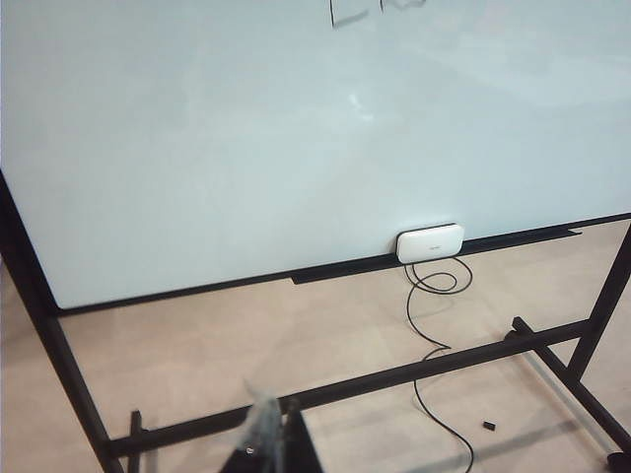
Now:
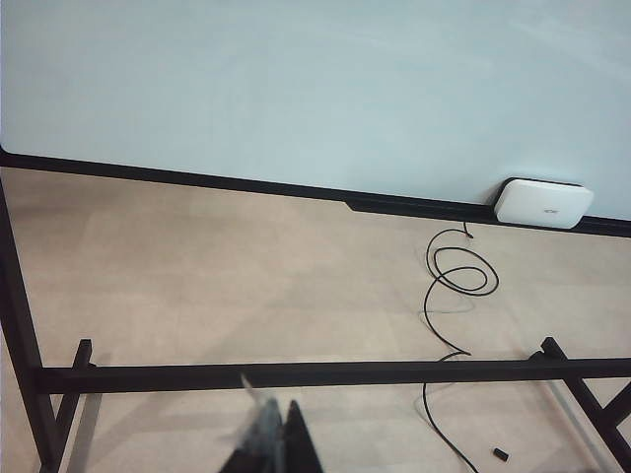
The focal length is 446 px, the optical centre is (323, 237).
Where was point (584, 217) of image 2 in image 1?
[465, 242]
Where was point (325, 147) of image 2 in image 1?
[265, 248]
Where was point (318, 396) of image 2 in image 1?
[331, 412]
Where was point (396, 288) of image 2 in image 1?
[383, 303]
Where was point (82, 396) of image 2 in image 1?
[142, 455]
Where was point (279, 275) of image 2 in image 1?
[281, 317]
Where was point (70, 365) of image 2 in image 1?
[128, 434]
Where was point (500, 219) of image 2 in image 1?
[402, 261]
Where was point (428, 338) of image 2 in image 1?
[416, 341]
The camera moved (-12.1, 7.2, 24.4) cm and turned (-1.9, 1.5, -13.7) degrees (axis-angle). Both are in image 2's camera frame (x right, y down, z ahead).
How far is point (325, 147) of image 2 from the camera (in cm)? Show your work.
Match in image 1: (265, 248)
Lens distortion: small
Corrected for the turn = (265, 248) rotated by (1.9, -1.5, 13.7) degrees = (254, 218)
Shift in x = 254 - 325 = -71 px
Pixels from centre = 254 - 323 = -69 px
Depth = (focal length * move right - pixels from centre * move ahead) / shift = (446 * (-12.1) - (-69) * 24.4) / (-71) = (-5396.6 - (-1683.6)) / (-71) = -3713 / (-71) = 52.3 cm
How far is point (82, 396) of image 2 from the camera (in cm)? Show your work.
Match in image 1: (142, 455)
Lens distortion: small
Corrected for the turn = (142, 455) rotated by (1.9, -1.5, 13.7) degrees = (86, 390)
Shift in y = 390 - 396 = -6 px, too small to triangulate
Depth by eye: about 98.1 cm
